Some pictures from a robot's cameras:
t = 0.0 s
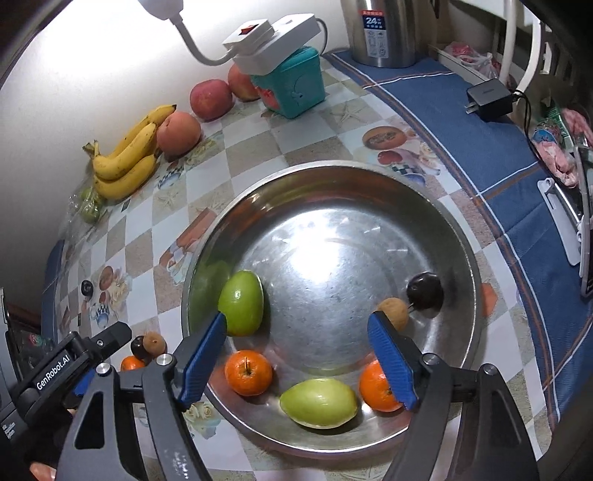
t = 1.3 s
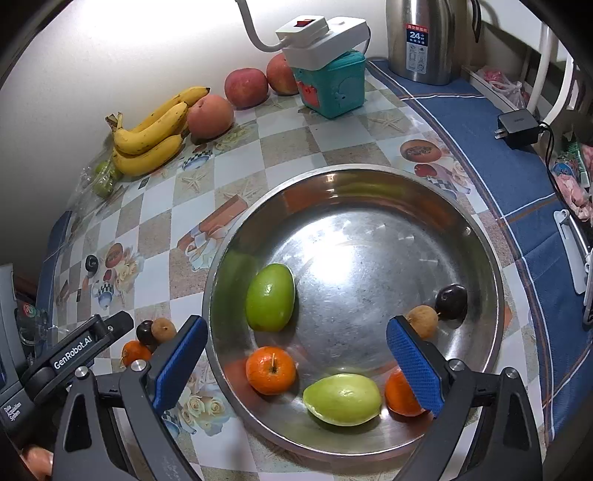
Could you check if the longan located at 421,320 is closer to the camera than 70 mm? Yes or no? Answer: no
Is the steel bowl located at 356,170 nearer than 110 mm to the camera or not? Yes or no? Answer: no
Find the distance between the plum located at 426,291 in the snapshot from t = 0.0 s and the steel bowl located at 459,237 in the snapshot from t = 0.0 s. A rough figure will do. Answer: ~48 mm
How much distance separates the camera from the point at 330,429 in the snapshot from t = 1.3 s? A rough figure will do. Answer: ~133 mm
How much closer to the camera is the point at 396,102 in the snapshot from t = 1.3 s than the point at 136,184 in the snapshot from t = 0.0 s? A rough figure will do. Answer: 53 mm
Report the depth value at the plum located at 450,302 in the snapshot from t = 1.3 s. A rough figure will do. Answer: ~140 mm
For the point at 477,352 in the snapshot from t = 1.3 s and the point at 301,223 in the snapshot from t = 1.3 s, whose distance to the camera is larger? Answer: the point at 301,223 in the snapshot from t = 1.3 s
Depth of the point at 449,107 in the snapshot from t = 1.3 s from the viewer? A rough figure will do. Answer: ~236 mm
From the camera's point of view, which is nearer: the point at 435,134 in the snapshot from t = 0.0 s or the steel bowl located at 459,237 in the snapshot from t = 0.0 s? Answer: the steel bowl located at 459,237 in the snapshot from t = 0.0 s
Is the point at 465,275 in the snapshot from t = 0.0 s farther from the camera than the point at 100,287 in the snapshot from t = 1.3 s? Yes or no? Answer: no
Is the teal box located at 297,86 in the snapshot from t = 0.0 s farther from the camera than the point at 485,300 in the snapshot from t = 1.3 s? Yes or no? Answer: yes
